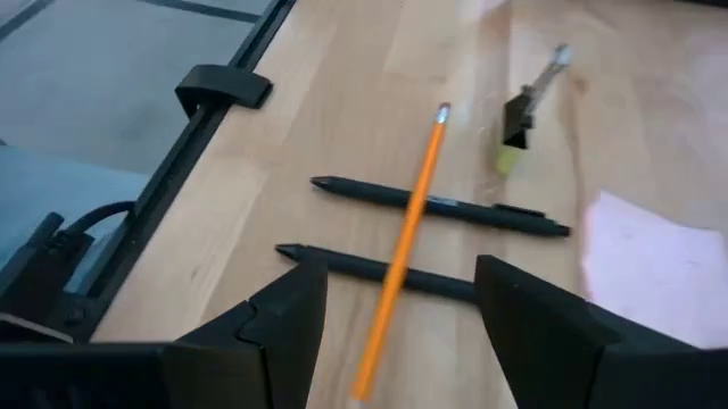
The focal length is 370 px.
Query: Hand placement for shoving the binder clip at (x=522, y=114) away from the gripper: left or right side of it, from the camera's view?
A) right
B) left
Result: B)
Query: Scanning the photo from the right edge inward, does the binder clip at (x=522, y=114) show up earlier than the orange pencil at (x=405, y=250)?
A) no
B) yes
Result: B)
